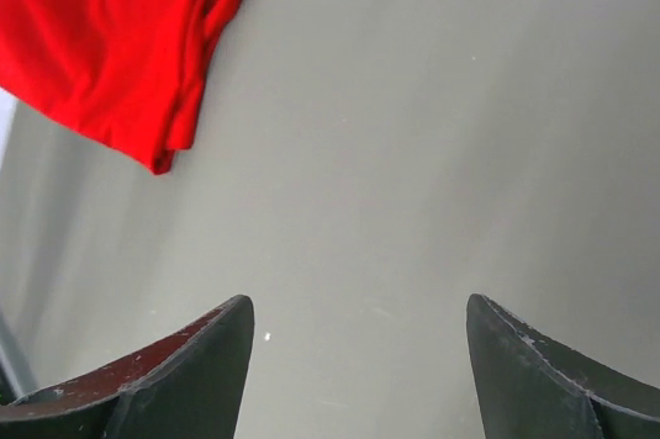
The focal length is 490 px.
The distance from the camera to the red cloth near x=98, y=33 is 424 millimetres.
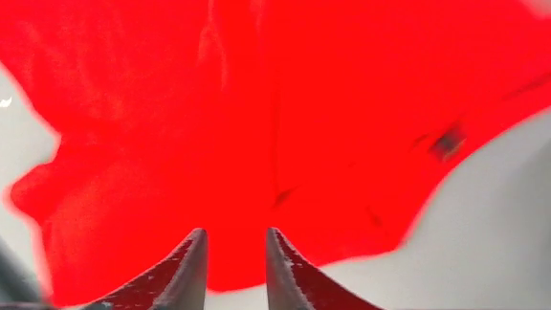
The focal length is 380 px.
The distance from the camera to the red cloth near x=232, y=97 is 295 millimetres.
